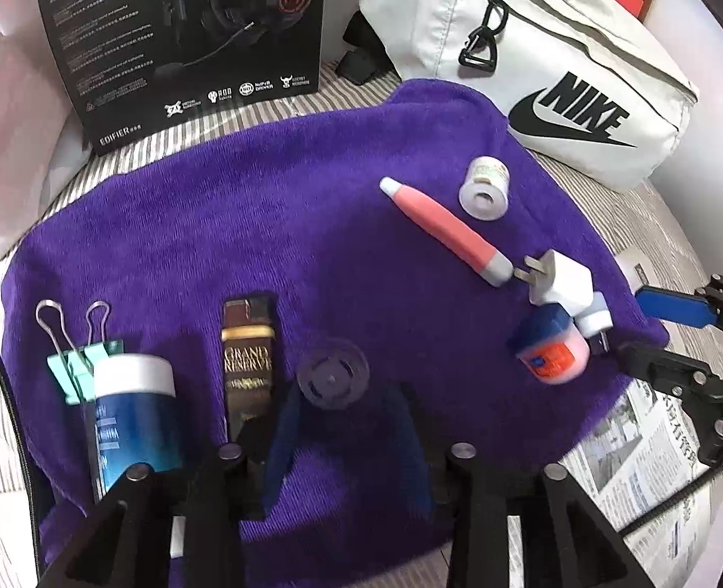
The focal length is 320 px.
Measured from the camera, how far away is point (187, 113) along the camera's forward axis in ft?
0.665

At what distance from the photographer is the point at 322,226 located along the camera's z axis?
165 millimetres

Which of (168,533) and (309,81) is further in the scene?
(309,81)

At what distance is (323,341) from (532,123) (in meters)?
0.243

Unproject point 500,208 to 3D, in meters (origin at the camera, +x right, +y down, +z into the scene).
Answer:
(0.083, -0.052, 0.170)

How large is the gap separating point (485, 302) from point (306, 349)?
94 millimetres

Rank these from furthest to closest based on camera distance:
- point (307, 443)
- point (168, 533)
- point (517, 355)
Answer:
point (517, 355)
point (307, 443)
point (168, 533)

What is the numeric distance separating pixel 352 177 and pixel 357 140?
0.024 meters

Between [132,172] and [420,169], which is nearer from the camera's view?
[132,172]

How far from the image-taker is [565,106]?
0.186 meters

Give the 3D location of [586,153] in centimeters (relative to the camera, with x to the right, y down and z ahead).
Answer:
(21.2, -13.5, 21.8)

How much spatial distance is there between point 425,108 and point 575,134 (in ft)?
0.485

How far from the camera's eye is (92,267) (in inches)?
5.15

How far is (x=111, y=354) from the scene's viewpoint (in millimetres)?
105

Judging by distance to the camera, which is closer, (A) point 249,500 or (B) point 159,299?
(A) point 249,500

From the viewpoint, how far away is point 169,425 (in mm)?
92

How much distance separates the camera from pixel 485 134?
19.2cm

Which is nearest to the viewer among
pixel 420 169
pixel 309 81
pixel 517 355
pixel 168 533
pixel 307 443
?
pixel 168 533

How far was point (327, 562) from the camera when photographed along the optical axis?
0.092 m

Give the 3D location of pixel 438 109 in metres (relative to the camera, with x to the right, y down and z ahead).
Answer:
(0.054, -0.127, 0.186)

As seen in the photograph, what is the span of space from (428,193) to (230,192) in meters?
0.118

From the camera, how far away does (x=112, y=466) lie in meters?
0.070

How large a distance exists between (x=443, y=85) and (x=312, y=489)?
10.16 inches
